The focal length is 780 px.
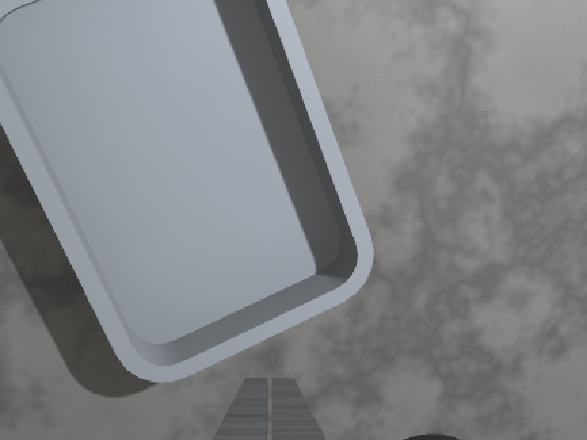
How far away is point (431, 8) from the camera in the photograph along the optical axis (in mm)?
374

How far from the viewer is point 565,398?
45.8 cm

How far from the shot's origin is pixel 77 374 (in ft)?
1.227

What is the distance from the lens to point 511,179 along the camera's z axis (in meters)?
0.411

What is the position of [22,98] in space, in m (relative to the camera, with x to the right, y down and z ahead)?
(-0.116, -0.052, 0.332)

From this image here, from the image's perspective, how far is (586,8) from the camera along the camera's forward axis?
1.302 ft

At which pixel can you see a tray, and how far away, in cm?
[176, 144], 35.5 cm

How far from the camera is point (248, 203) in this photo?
14.63 inches

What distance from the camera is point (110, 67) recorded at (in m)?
0.338

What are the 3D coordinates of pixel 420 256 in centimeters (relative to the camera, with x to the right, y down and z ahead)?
(6.6, 1.9, 40.8)

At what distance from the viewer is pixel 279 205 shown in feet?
1.234
